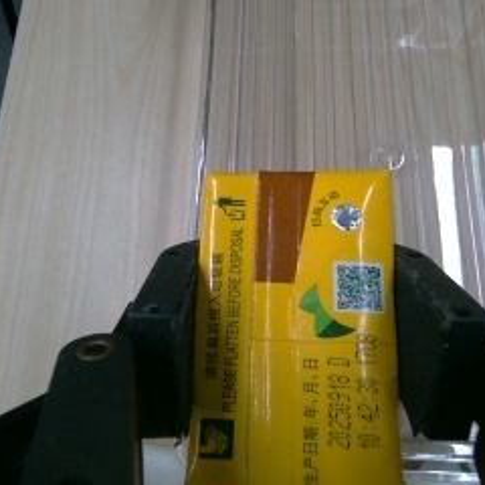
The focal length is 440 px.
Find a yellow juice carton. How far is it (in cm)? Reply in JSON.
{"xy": [296, 417], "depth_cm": 6.9}
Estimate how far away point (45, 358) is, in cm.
20.0
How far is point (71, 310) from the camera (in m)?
0.21
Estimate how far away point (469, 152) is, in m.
0.21
